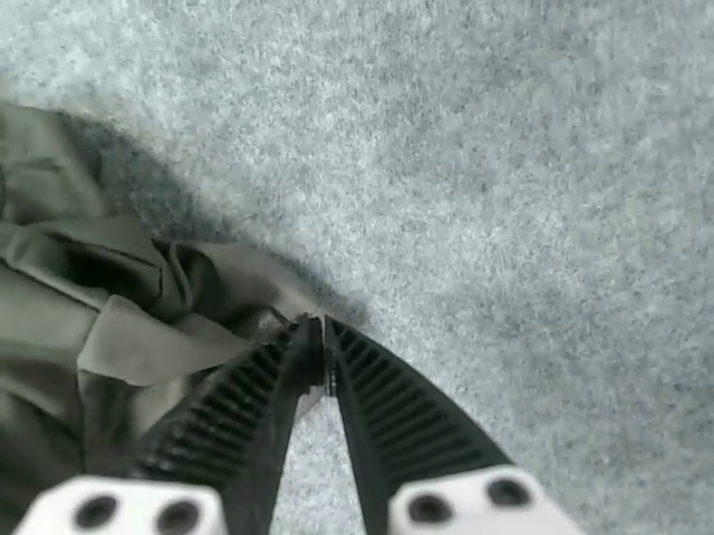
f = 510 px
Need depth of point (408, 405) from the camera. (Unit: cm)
Around 10.0 cm

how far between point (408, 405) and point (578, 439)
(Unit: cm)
Around 11.5 cm

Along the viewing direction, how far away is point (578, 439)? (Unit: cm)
Around 18.3 cm

